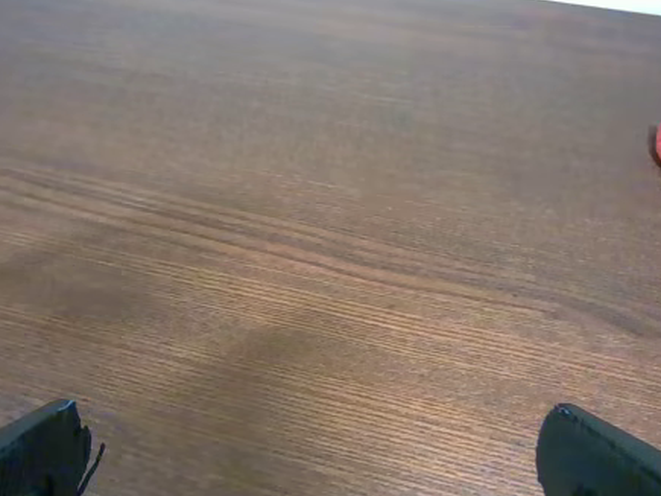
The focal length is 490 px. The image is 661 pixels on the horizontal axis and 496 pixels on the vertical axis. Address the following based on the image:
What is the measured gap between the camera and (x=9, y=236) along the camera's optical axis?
10.82 inches

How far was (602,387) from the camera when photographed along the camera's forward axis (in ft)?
0.79

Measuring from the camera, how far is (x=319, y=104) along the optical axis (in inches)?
15.03

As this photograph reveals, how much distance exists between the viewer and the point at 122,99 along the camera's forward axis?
369mm

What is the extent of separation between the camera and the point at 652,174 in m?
0.35

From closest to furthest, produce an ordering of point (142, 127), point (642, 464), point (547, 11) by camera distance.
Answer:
point (642, 464) < point (142, 127) < point (547, 11)

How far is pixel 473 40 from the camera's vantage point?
46.6 cm

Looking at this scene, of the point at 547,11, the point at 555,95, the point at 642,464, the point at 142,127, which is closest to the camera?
the point at 642,464

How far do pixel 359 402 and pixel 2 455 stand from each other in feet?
0.57

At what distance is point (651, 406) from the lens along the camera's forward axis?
0.776 feet

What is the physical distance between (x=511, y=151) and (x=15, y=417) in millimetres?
338

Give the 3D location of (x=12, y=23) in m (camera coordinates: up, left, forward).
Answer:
(0.205, 0.290, 0.435)

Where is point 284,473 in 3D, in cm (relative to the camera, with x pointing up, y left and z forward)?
(-9.4, 1.9, 20.4)

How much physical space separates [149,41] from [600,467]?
45.8 cm

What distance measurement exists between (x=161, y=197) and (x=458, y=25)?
1.133 ft

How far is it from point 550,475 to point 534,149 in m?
0.31

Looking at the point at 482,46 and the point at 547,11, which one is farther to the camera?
the point at 547,11

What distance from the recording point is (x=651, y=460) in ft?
0.23

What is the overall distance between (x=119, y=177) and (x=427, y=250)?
0.657ft

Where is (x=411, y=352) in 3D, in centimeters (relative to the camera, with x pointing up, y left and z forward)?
(-5.2, -4.0, 24.6)

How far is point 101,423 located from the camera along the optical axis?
21.1 cm

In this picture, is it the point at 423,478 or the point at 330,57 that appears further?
the point at 330,57

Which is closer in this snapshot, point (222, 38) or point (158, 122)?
point (158, 122)
